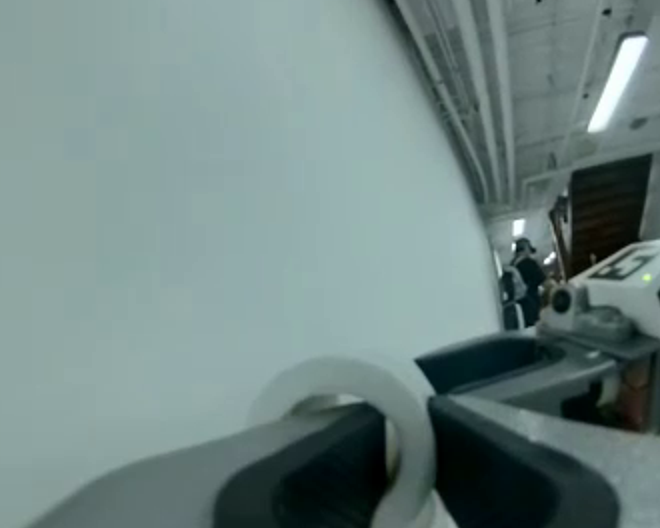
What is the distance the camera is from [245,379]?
0.762 ft

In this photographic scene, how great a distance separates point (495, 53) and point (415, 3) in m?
0.55

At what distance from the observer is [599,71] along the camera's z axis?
1564 millimetres

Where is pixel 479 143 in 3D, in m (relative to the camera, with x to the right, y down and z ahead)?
(1.277, -1.073, 2.307)

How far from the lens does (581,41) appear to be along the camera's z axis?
1363 mm

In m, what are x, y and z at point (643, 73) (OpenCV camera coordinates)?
(2.493, -1.604, 1.383)

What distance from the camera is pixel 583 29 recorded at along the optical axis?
1.26 m

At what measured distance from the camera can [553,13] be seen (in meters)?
1.23

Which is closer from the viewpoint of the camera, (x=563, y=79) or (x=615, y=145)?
(x=563, y=79)

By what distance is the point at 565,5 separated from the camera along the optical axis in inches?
45.04

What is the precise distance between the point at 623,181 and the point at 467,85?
3166mm

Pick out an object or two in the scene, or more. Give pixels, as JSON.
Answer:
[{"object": "toilet paper roll", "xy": [339, 397]}]

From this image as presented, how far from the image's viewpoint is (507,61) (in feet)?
4.45

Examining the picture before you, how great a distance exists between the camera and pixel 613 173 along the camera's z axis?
9.094 feet

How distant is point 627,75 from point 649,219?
3.13 meters

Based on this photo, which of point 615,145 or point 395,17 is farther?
point 615,145

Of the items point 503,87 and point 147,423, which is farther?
point 503,87

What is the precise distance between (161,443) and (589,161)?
4.33 metres
